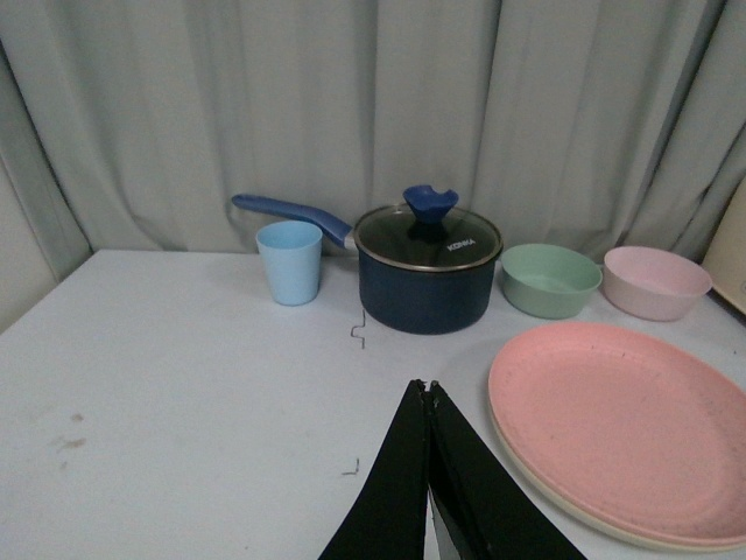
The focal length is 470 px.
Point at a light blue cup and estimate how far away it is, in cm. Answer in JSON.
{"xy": [291, 236], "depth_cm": 57.9}
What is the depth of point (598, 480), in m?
0.354
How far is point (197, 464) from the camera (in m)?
0.377
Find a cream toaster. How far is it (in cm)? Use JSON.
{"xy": [724, 261], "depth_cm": 57.9}
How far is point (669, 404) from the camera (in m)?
0.421
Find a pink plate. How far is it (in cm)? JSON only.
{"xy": [623, 426], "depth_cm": 40.0}
